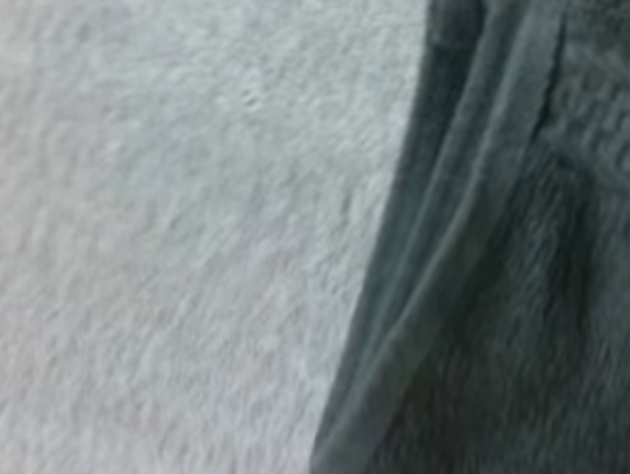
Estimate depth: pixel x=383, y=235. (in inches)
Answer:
10.4
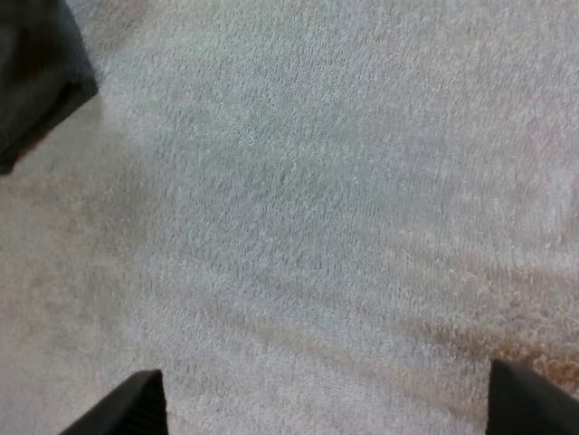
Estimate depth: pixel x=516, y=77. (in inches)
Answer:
12.0
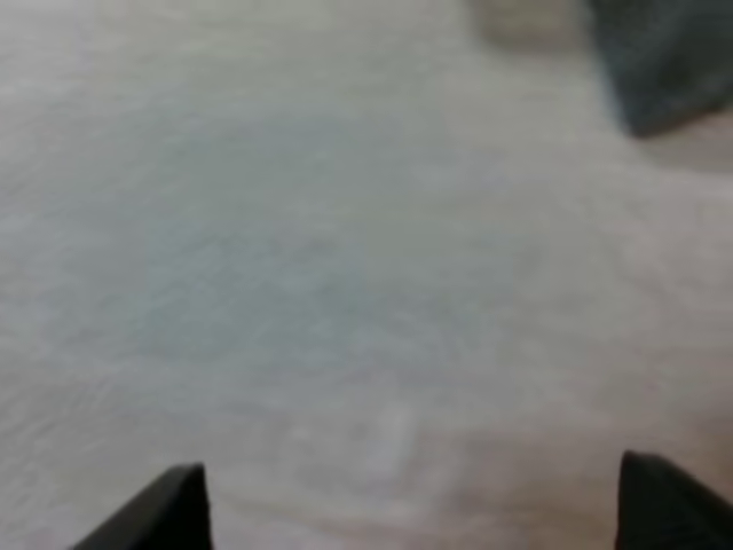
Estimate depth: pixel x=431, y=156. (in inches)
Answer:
14.4
